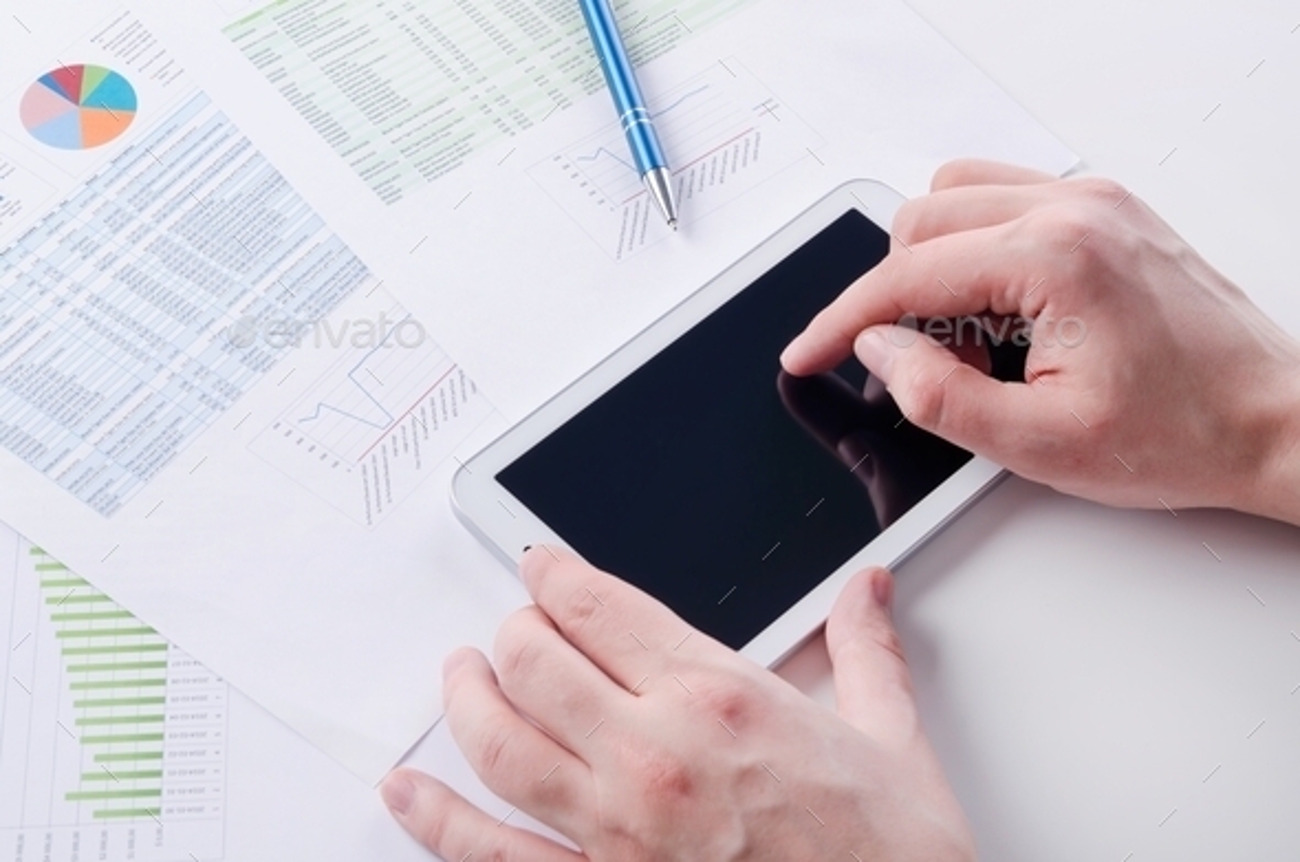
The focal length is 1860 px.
What is the depth value of the white tablet at pixel (x=732, y=450)? About 0.660 m
How much distance separates the camera from the point at (x=236, y=468)? About 0.668 m
Work out how far the point at (x=450, y=184) is from the camera's viewpoint. About 0.729 m
